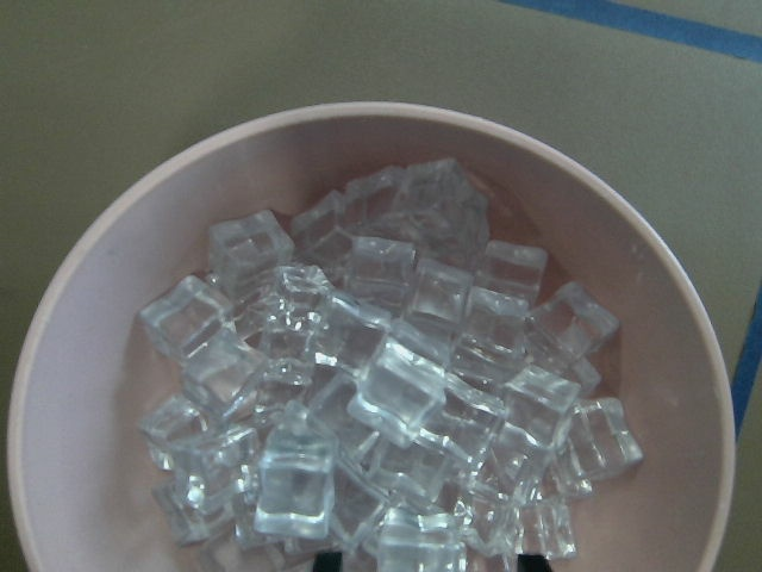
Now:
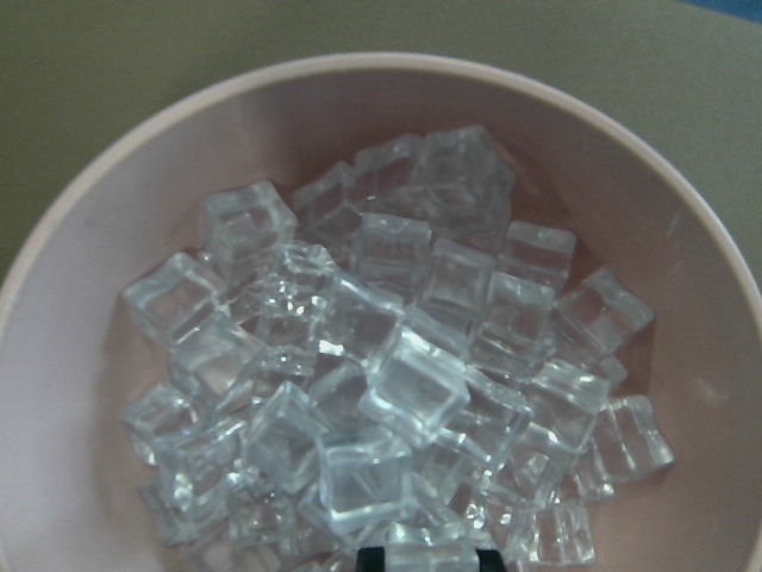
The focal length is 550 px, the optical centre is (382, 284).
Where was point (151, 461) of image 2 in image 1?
[166, 467]
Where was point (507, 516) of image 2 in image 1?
[491, 513]
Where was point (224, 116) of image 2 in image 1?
[227, 157]
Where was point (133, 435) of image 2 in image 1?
[149, 443]
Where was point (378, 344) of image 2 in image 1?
[368, 355]
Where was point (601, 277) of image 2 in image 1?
[572, 289]
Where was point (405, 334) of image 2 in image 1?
[389, 345]
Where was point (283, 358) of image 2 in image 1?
[284, 369]
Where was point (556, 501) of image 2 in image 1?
[537, 498]
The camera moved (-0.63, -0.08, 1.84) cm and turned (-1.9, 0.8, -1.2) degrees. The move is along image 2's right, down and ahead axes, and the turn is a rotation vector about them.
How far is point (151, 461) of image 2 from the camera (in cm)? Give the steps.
Match in image 1: (166, 467)
Lens distortion: small
Corrected for the turn = (166, 467) rotated by (1.9, -0.8, 1.2) degrees = (156, 443)
Disparity in y = 443 - 461 = -18 px
Pixels from centre = 443 - 284 = 159 px
Depth = (focal length * move down - pixels from centre * move ahead) / disparity = (550 * (-0.08) - 159 * 1.84) / (-18) = (-44 - 292.56) / (-18) = -336.56 / (-18) = 18.7 cm
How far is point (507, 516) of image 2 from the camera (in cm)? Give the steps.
Match in image 1: (491, 513)
Lens distortion: small
Corrected for the turn = (491, 513) rotated by (1.9, -0.8, 1.2) degrees = (477, 493)
Disparity in x = 477 - 507 = -30 px
Pixels from centre = 477 - 382 = 95 px
Depth = (focal length * move right - pixels from centre * move ahead) / disparity = (550 * (-0.63) - 95 * 1.84) / (-30) = (-346.5 - 174.8) / (-30) = -521.3 / (-30) = 17.4 cm
